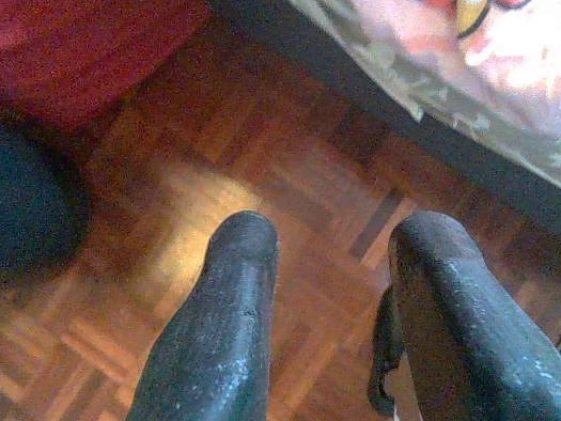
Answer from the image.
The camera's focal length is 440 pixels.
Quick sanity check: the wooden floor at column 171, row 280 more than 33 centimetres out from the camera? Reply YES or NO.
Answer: YES.
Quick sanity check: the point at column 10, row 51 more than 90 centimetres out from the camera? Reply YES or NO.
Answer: NO.
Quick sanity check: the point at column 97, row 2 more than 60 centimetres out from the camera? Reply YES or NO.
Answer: NO.
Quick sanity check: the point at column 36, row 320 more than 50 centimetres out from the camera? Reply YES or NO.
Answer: YES.
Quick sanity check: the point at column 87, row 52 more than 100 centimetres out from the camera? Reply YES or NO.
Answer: NO.
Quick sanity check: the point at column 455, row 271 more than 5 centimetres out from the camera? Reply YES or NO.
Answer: YES.
